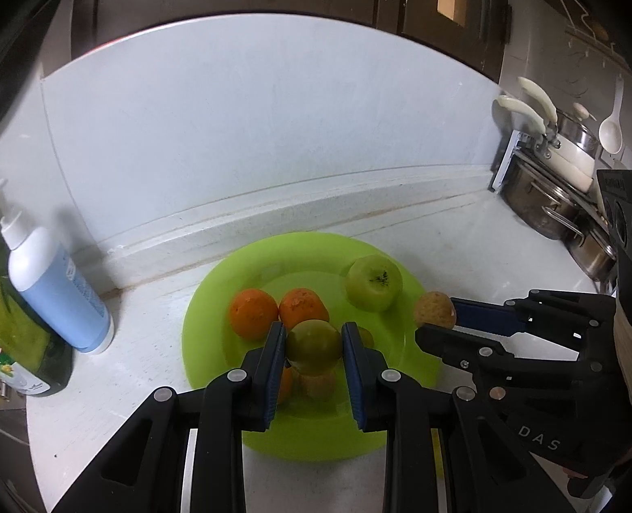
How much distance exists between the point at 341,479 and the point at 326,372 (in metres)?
0.102

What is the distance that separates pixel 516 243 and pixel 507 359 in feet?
1.247

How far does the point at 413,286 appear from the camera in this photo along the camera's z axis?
0.750 feet

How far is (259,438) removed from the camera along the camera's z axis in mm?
129

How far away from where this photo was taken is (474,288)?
10.14 inches

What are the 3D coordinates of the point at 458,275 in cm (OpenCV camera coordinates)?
(17.5, 2.3, 27.1)

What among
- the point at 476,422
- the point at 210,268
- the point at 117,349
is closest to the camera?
the point at 476,422

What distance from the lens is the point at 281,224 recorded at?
0.283 meters

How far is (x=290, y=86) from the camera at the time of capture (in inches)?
7.57

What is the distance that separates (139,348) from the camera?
17.9 cm

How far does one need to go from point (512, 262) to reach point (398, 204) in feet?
0.682

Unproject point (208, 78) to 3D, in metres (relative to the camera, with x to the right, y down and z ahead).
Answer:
(-0.088, -0.150, 0.154)

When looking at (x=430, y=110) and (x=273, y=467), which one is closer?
(x=273, y=467)

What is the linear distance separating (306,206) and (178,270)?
16.3 centimetres

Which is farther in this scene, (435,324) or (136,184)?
(136,184)

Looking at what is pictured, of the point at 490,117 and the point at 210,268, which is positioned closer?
the point at 210,268

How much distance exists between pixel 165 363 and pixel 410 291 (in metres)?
0.236

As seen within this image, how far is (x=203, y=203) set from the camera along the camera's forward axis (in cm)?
23.4

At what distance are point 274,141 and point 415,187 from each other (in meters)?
0.232

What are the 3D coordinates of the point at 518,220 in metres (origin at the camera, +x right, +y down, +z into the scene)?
(0.432, -0.081, 0.398)

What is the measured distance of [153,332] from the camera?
0.193 metres

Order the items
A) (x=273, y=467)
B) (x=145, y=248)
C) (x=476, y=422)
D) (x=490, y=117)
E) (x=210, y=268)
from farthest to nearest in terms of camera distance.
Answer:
(x=490, y=117), (x=210, y=268), (x=145, y=248), (x=273, y=467), (x=476, y=422)

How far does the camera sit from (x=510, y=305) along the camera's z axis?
4.54 inches
